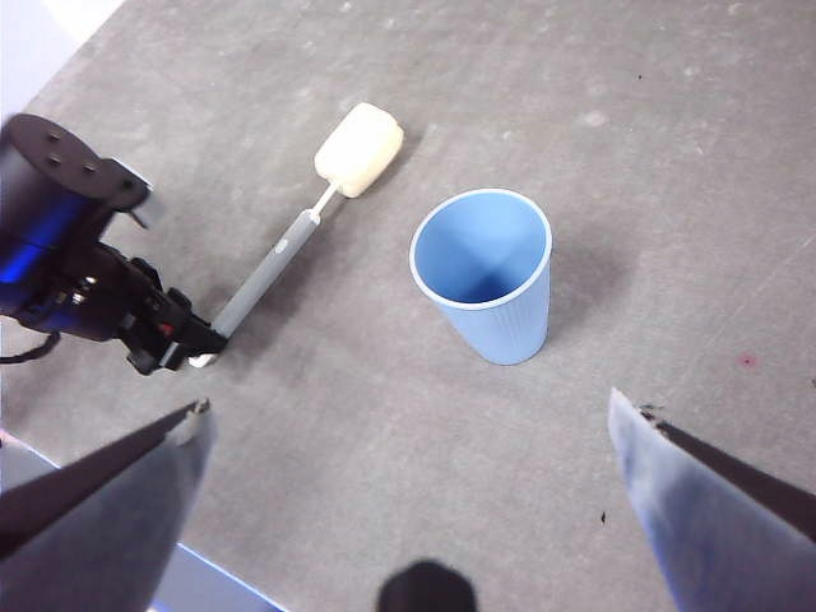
Give me the side offset to the cup, measured from the fingertips.
Just about 0.044m right.
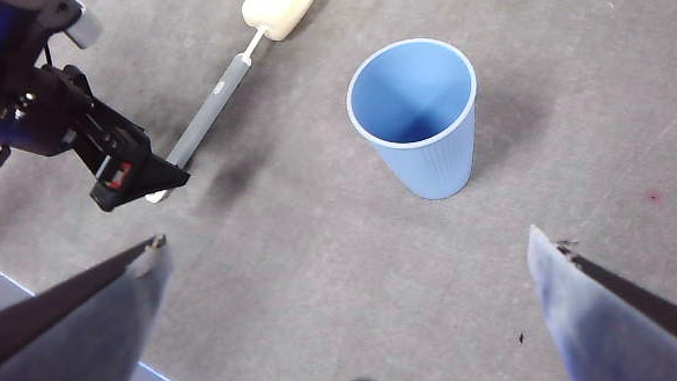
Give me the side offset to the grey handle, measured from the fingertips.
Just about 0.146m left.
